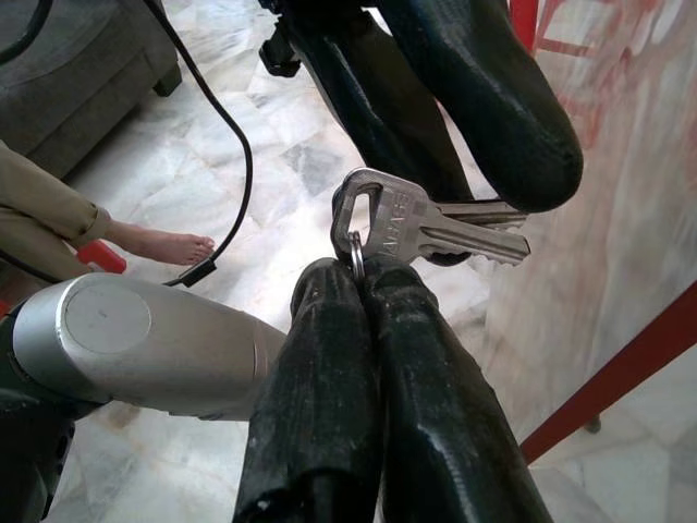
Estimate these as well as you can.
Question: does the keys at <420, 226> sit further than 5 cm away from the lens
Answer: yes

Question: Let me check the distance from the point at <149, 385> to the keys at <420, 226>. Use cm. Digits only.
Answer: 22.4

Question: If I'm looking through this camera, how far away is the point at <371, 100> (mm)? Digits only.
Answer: 122

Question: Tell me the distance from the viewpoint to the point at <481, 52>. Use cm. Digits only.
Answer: 8.0

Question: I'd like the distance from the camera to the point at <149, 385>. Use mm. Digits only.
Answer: 261

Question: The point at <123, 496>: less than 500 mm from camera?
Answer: no

